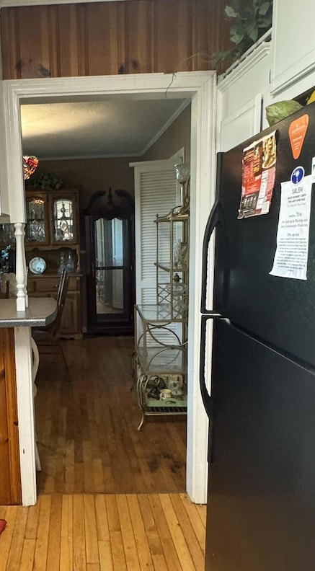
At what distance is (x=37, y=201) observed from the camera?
602cm

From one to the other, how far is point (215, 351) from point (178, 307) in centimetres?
216

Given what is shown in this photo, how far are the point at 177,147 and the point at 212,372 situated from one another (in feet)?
8.67

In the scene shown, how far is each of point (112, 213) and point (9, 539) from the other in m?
4.69

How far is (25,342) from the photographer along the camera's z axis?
7.40ft

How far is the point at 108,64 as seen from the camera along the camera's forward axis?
2.17m

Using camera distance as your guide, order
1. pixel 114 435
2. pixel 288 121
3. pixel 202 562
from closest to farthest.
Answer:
pixel 288 121, pixel 202 562, pixel 114 435

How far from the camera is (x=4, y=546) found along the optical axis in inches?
79.7

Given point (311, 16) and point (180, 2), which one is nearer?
point (311, 16)

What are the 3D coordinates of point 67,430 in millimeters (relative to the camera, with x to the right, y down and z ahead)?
(-669, 1078, 3342)

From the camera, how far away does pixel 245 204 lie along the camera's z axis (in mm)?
1345

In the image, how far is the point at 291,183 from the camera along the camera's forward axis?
1.06m

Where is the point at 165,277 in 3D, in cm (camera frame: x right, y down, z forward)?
(7, -7, 419)

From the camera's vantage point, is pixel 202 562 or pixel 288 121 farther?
pixel 202 562

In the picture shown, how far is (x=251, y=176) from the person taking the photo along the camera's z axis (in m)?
1.30

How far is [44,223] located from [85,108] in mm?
2478

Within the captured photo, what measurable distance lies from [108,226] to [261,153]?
514 centimetres

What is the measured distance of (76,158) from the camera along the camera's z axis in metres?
6.43

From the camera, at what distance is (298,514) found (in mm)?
1036

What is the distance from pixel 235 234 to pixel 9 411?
152 centimetres

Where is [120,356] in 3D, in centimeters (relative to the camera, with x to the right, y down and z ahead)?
(-44, 84, 537)

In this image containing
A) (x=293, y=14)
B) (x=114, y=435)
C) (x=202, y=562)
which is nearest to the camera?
(x=293, y=14)

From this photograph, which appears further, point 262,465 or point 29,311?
point 29,311
